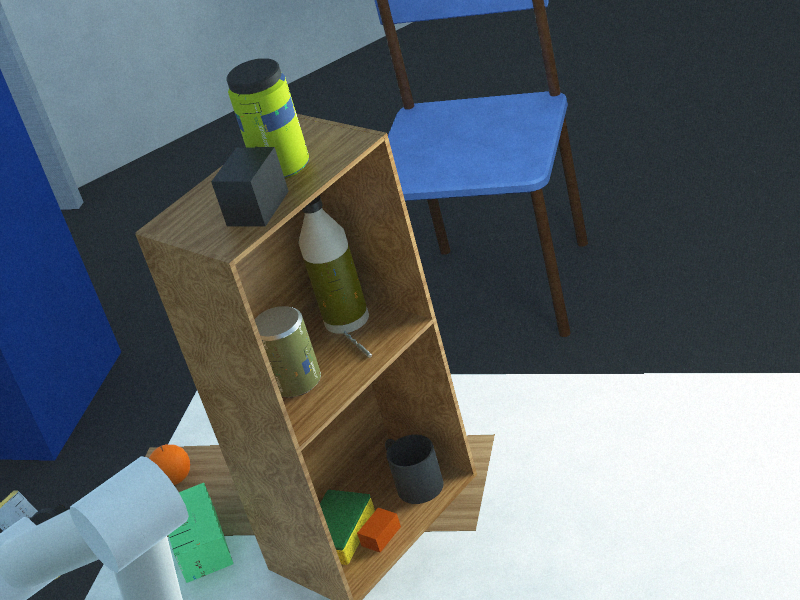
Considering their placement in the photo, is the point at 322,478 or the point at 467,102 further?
the point at 467,102

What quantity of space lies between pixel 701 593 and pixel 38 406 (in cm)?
206.3

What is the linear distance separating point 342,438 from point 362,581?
0.800 feet

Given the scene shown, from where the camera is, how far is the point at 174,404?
376.5 centimetres

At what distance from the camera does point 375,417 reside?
2.37 metres

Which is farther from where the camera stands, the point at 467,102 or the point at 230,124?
the point at 230,124

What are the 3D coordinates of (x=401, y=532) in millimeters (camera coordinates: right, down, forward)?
(2, 353, 2238)

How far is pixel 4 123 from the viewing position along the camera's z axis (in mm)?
3510

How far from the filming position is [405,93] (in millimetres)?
3742

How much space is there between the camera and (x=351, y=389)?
2039 mm

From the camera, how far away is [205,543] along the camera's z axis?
223.6 centimetres

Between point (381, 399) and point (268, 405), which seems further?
point (381, 399)

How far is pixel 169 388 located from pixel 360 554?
169.9 centimetres

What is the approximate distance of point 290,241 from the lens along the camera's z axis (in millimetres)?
2115

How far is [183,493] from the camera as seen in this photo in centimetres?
234.0

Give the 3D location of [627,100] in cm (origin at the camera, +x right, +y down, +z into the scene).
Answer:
(69.0, -60.5, 447.8)

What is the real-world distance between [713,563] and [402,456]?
0.51 meters
